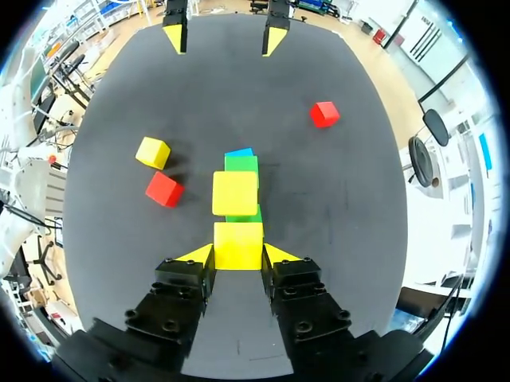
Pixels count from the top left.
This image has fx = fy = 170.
> Is the width of the held yellow cube above 5.7 centimeters? Format: JSON
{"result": false}
> Quick one: depth of the held yellow cube, in cm? No need to be exact. Format: JSON
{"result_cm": 9}
